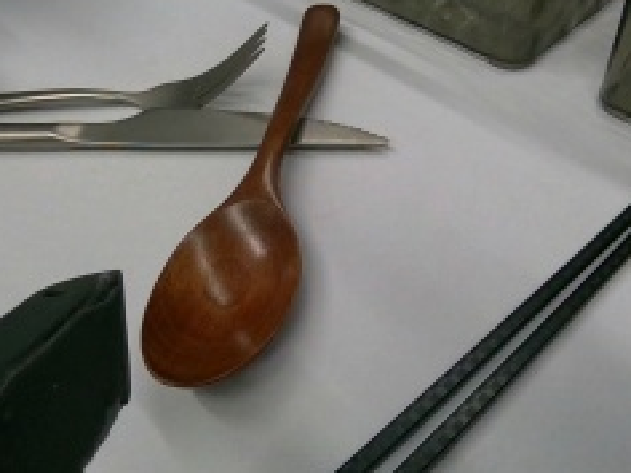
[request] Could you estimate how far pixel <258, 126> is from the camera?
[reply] 21.7 cm
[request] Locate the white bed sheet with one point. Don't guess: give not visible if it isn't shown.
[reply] not visible
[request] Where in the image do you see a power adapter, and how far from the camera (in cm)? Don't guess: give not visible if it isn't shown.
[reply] not visible
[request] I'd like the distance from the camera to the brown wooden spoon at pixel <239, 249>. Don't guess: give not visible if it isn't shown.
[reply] 16.8 cm
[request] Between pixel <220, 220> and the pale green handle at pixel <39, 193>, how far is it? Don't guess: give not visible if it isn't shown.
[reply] not visible
